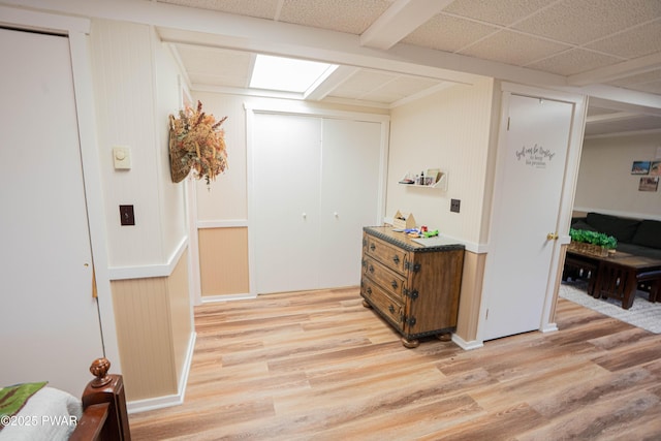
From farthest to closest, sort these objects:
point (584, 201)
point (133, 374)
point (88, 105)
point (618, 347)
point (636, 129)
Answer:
point (584, 201) → point (636, 129) → point (618, 347) → point (133, 374) → point (88, 105)

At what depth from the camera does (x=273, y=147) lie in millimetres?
3256

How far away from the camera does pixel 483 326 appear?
256 centimetres

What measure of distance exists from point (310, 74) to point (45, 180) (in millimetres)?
2078

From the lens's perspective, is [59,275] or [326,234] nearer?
[59,275]

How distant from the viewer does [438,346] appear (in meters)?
2.55

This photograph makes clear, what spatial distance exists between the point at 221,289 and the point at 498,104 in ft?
10.4

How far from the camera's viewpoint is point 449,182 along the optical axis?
105 inches

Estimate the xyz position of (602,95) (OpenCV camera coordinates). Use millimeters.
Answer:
(2394, -1099, 2584)

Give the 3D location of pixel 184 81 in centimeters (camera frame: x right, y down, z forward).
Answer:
(-123, -118, 248)

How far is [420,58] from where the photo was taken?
1.98m

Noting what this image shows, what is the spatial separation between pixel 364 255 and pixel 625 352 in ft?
7.85

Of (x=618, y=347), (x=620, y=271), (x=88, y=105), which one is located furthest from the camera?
(x=620, y=271)

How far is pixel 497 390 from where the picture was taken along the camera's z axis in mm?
2041

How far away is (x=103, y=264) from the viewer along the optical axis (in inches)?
62.4

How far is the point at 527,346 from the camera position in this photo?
2590 mm

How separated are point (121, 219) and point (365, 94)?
252 cm

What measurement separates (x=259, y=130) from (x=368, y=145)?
1289 mm

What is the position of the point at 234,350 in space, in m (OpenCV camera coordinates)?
(-0.78, 1.07, 2.41)

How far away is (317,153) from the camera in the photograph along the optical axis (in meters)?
3.42

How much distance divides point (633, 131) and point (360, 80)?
4961 millimetres

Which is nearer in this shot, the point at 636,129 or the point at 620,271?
the point at 620,271
